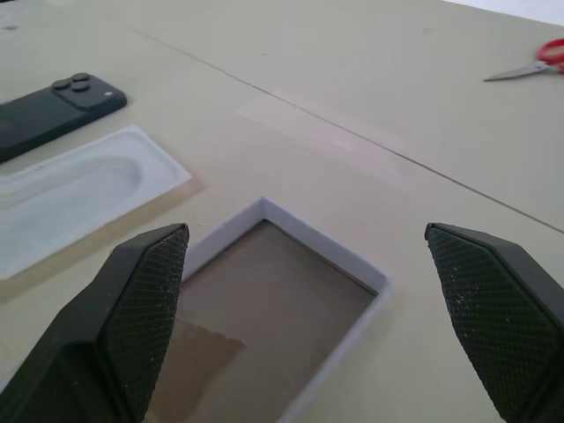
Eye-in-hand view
Give me the range from the camera to the spot at (153,273).
[A] 3.0 inches
[B] 2.1 inches
Answer: [A]
Determine whether the spot at (292,367) is positioned farther from the camera than the spot at (40,289).
[A] Yes
[B] No
Answer: [B]
Depth to the spot at (345,122), please.
[A] 8.3 inches
[B] 12.3 inches
Answer: [B]
Compute the depth of the spot at (216,114) in camera coordinates.
[A] 7.6 inches
[B] 12.9 inches
Answer: [B]
Of the two, the spot at (56,162) and the spot at (109,399), which one is farther back?
[A] the spot at (56,162)
[B] the spot at (109,399)
Answer: [A]
